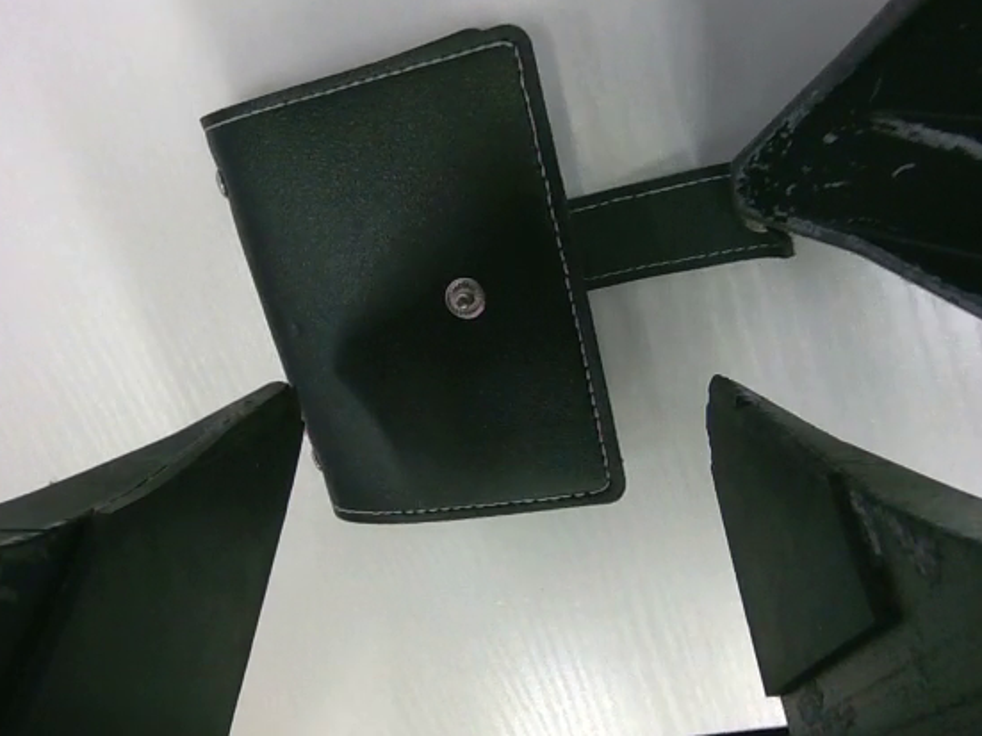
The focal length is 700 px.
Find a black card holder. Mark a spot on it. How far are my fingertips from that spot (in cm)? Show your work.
Where the fingertips would meet: at (500, 399), depth: about 14.9 cm
Black card holder: at (392, 188), depth: about 14.8 cm
Forward = object depth - fingertip depth = 14.8 - 14.9 = -0.1 cm
Right of the fingertips: about -2.3 cm
Down from the fingertips: about -4.5 cm
Distance = sqrt(forward^2 + right^2 + down^2) = sqrt((-0.1)^2 + (-2.3)^2 + (-4.5)^2) = 5.1 cm
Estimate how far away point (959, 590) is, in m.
0.066
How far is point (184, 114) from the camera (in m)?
0.174
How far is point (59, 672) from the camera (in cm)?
7.0
